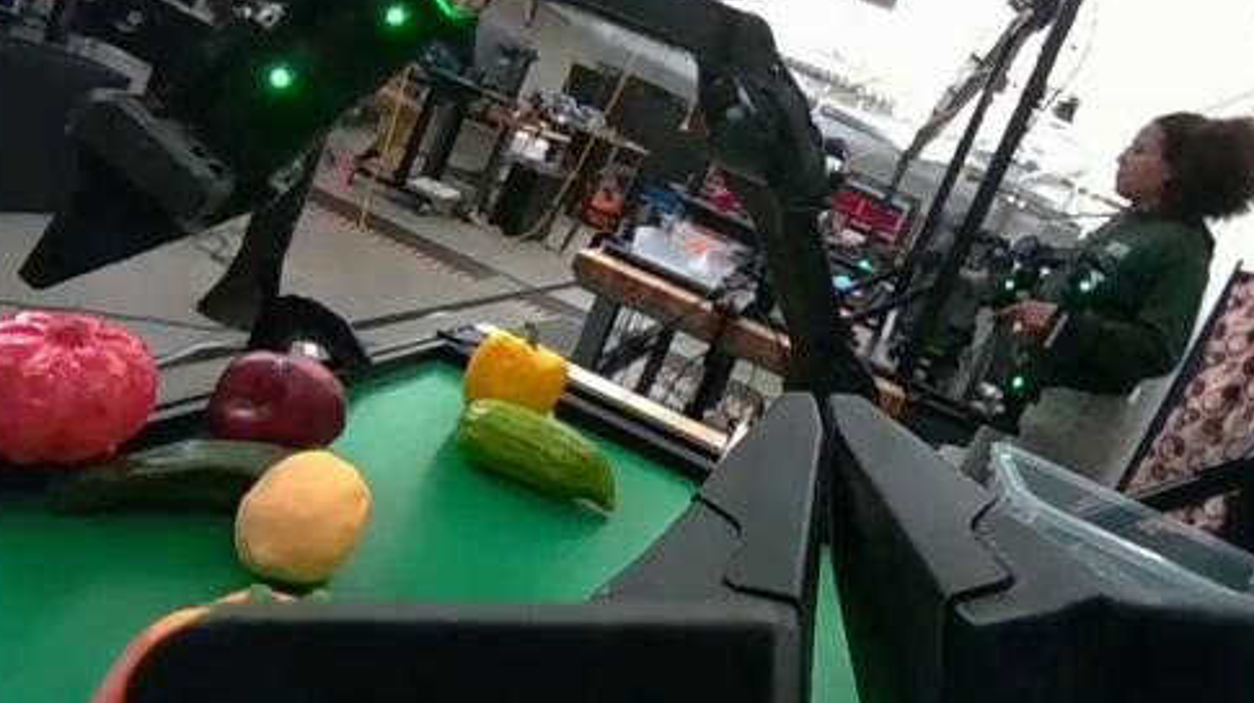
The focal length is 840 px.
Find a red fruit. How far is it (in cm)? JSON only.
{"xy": [42, 378], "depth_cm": 38.5}
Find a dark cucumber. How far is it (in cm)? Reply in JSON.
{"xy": [197, 474], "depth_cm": 41.6}
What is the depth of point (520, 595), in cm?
47.7
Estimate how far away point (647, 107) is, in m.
5.792
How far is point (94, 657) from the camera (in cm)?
31.9
